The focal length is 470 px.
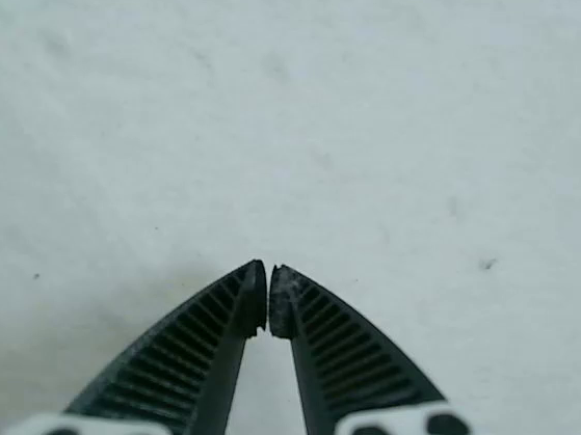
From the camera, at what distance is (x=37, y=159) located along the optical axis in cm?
13.9

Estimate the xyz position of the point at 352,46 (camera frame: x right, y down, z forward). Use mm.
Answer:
(22, -60, 166)

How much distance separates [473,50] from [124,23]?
12.4 cm

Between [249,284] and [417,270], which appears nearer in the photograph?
[249,284]

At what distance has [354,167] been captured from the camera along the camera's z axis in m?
0.163

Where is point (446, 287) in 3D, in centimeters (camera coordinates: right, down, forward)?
(5.5, 2.5, 16.8)

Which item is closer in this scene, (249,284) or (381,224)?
(249,284)

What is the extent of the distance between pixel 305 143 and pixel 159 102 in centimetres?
4.9

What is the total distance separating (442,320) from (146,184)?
0.111m

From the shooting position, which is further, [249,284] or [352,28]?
[352,28]

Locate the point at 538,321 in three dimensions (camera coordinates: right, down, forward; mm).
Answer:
(92, 38, 177)

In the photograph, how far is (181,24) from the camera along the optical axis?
153mm

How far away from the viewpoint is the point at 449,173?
0.172 m

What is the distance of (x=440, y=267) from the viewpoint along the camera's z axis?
0.168m

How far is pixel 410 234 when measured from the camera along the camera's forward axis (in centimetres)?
16.6

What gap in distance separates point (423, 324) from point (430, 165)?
56 millimetres

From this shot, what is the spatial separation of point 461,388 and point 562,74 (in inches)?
5.03

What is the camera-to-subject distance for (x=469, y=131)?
0.175 m

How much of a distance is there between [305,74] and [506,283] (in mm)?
105

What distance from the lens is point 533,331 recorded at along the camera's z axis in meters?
0.176

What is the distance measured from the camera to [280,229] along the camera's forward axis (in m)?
0.155
